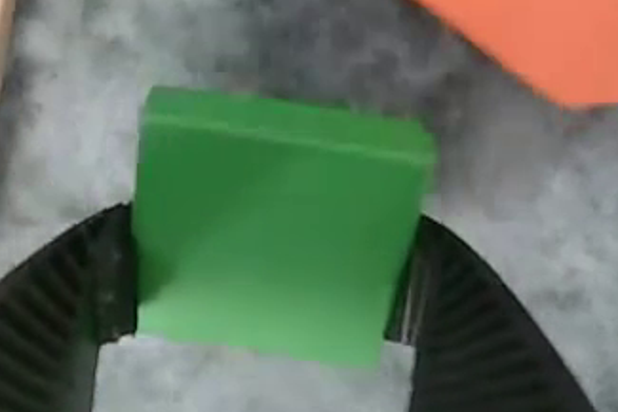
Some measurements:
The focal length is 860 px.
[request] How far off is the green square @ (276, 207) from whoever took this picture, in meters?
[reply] about 0.114 m
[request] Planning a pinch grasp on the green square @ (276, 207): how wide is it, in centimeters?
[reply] about 3.7 cm
